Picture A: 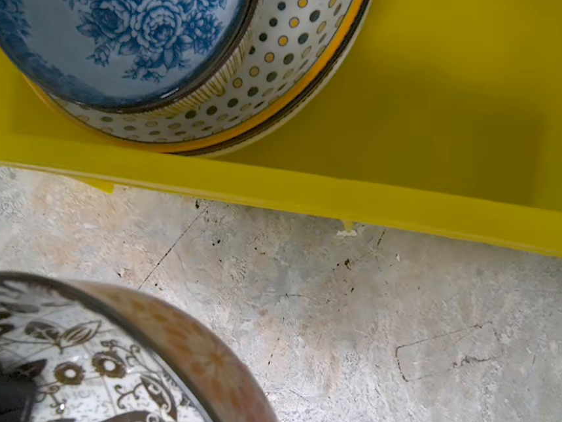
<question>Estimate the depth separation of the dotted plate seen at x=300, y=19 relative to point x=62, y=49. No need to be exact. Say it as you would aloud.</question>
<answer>four centimetres</answer>
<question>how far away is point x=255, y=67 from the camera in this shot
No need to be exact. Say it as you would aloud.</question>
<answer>twenty-five centimetres</answer>
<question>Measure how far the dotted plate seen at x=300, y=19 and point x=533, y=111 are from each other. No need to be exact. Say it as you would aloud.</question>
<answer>thirteen centimetres</answer>
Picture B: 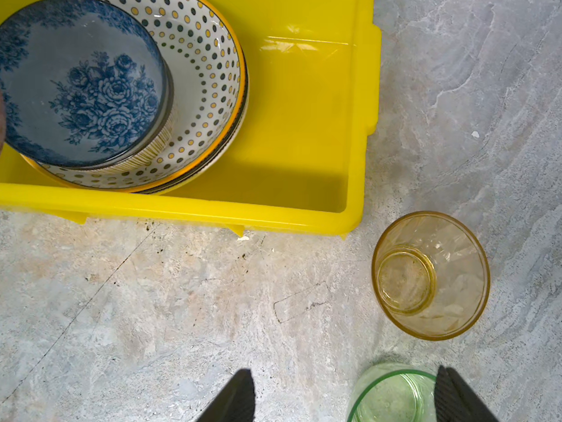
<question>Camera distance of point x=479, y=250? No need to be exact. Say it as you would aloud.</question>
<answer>nineteen centimetres</answer>
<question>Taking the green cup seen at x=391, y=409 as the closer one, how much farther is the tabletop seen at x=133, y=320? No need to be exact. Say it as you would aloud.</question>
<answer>six centimetres</answer>
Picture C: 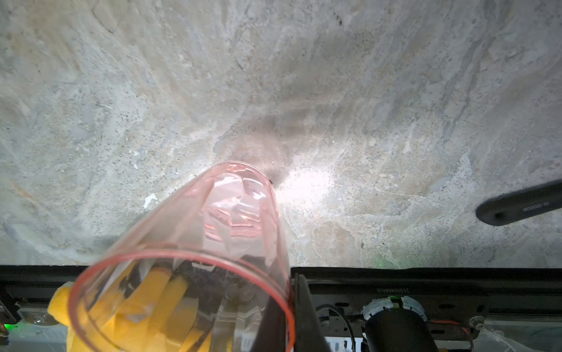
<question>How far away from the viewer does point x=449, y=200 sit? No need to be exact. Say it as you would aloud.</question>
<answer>eighteen centimetres</answer>
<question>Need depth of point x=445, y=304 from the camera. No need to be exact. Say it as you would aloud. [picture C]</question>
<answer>twenty-one centimetres</answer>
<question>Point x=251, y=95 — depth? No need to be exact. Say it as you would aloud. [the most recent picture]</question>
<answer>sixteen centimetres</answer>
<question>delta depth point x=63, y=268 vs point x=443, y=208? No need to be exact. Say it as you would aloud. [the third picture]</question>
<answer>seven centimetres</answer>
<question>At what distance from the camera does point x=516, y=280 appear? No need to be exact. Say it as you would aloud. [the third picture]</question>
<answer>twenty-one centimetres</answer>
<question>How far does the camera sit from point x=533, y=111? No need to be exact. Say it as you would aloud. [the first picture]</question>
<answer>twenty-four centimetres</answer>
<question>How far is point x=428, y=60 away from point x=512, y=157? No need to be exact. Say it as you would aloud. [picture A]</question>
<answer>seven centimetres</answer>
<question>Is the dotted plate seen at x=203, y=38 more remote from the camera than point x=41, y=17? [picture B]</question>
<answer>yes</answer>
